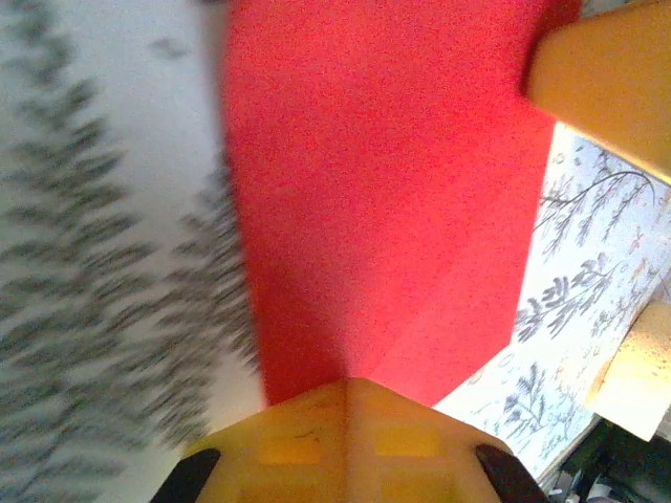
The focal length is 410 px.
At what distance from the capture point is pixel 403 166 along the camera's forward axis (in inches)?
3.17

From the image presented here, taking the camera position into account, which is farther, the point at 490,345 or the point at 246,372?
the point at 490,345

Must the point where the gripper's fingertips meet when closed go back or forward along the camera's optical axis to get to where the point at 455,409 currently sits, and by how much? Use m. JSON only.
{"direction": "forward", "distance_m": 0.047}

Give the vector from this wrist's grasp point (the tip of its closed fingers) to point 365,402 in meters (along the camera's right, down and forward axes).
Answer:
(0.003, -0.005, -0.015)

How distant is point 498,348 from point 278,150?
0.117 m

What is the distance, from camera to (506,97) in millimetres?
94

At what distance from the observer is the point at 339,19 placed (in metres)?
0.060

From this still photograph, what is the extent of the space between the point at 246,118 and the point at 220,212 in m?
0.014

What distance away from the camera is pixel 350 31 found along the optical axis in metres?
0.062

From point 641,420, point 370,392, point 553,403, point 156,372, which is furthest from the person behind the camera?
point 641,420

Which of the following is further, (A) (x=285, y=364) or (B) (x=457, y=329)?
(B) (x=457, y=329)

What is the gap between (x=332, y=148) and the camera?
0.068 m

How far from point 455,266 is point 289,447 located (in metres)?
0.062

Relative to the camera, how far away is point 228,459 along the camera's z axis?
0.200 feet

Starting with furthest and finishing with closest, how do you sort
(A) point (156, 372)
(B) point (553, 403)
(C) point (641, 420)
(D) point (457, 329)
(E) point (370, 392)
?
(C) point (641, 420) > (B) point (553, 403) > (D) point (457, 329) > (E) point (370, 392) > (A) point (156, 372)

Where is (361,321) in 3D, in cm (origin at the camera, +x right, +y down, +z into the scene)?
(0.5, 1.5, 8.9)

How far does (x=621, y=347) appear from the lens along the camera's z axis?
29.1 centimetres

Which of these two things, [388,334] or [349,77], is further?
[388,334]

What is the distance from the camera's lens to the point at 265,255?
0.220ft

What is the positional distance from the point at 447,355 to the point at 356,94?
0.084 meters

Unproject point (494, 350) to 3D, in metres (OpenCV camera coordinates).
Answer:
(0.055, 0.035, 0.143)

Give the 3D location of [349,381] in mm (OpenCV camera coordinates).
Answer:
(2, 28, 88)

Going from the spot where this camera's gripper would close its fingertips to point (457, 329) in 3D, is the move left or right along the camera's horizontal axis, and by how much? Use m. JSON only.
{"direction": "right", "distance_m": 0.033}

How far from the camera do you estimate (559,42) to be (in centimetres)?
8.8

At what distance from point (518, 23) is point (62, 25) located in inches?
3.37

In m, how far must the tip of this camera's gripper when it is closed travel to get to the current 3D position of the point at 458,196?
0.054

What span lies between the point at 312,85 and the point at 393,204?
0.099 feet
